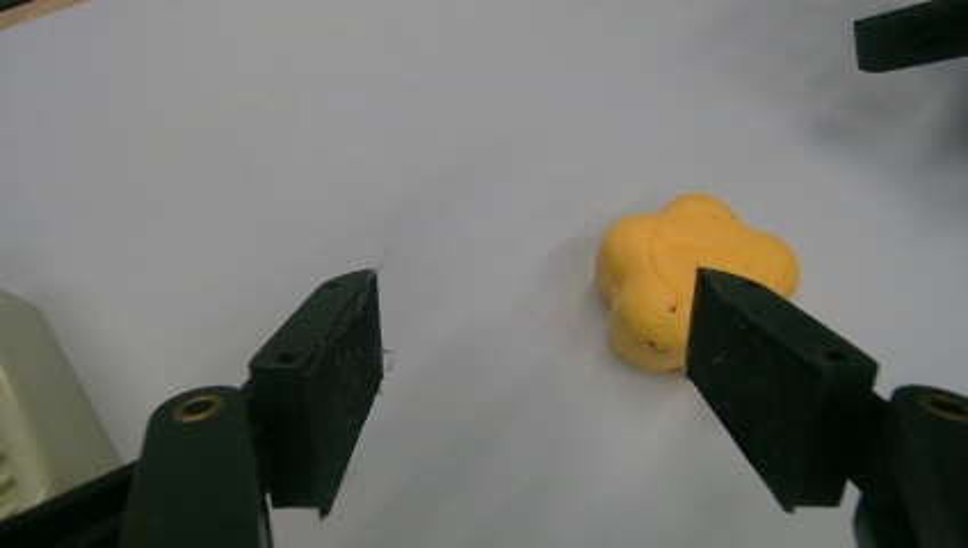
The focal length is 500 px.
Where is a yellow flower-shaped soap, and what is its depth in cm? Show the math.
Location: (656, 245)
Edges: (610, 320), (749, 228)
Apparent size = sqrt((749 - 610)**2 + (320 - 228)**2) = 167 px
Physical size ~ 5.6 cm
Depth = focal length * physical size / apparent size = 500 * 5.6 / 167 = 16.8 cm
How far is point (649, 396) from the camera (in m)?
0.17
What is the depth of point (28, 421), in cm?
13.2
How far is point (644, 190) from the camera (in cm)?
21.7
